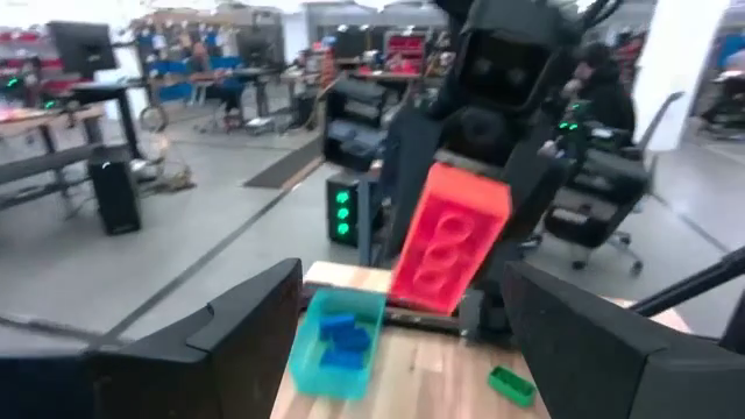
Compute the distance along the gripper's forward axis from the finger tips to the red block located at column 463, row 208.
1.3 inches
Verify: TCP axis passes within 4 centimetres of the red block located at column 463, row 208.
yes
